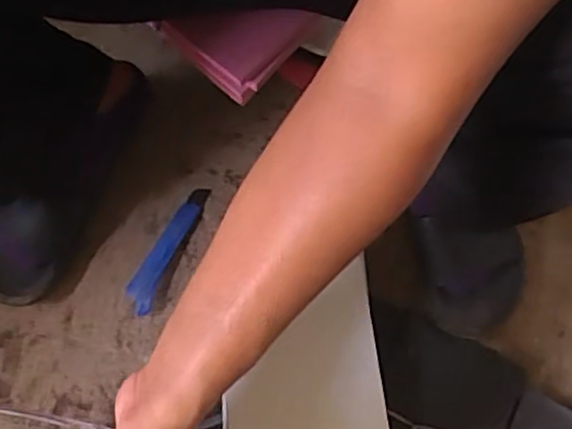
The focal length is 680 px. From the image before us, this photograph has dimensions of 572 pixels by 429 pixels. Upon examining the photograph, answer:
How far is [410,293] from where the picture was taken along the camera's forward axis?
73.2 centimetres

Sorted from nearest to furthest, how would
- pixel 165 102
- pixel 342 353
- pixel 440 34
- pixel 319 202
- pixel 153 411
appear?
pixel 440 34 → pixel 319 202 → pixel 153 411 → pixel 342 353 → pixel 165 102

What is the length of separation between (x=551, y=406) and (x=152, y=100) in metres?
0.550

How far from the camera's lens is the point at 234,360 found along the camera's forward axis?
43.0 cm

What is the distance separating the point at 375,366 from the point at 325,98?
361 mm

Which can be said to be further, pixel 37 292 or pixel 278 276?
pixel 37 292

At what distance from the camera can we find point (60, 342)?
0.729 metres

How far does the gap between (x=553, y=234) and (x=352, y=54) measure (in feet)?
1.526

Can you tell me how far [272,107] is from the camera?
0.810m

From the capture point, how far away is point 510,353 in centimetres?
73.2

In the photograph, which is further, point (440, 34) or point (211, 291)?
point (211, 291)

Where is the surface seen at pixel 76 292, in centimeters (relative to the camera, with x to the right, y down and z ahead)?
(-22.7, 8.3, 74.0)

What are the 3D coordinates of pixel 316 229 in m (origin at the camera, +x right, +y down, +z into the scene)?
(0.018, 0.009, 0.401)

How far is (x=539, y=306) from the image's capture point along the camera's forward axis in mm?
746

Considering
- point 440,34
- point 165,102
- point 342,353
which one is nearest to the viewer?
point 440,34

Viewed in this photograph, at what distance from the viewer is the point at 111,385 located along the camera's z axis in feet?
2.384

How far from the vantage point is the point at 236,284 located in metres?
0.422

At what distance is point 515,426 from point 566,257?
0.191 metres

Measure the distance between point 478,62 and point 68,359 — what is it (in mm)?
554

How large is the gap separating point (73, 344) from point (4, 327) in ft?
0.242

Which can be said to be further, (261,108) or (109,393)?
(261,108)

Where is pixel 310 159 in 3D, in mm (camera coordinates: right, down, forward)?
(14, -33, 401)

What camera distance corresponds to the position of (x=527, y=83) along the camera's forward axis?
0.421 meters
